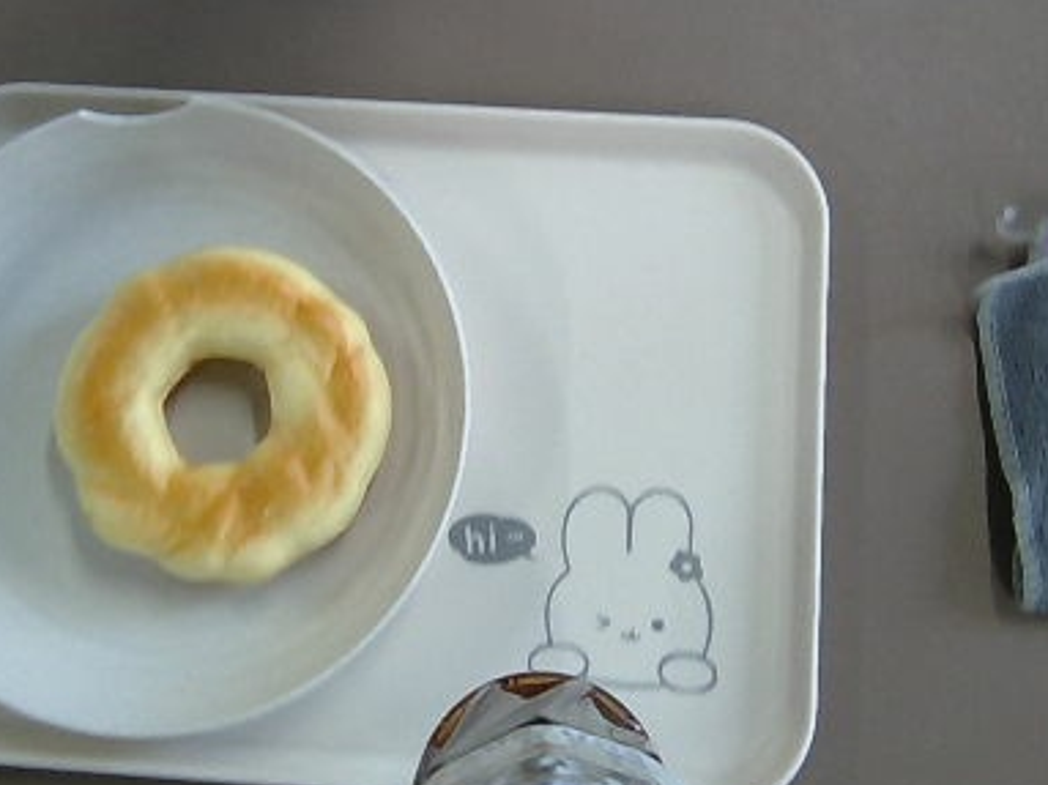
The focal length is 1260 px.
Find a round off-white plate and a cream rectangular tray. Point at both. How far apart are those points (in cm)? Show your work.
Round off-white plate: at (61, 624), depth ≈ 41.2 cm
Cream rectangular tray: at (633, 261), depth ≈ 42.6 cm
Difference in the image plane ≈ 22.3 cm
Depth difference = 42.6 - 41.2 = 1.4 cm
Total distance = sqrt(difference in the image plane^2 + depth difference^2) = sqrt(22.3^2 + 1.4^2) = 22.3 cm
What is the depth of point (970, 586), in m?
0.41
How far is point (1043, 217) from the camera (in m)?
0.42
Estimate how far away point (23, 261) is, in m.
0.43
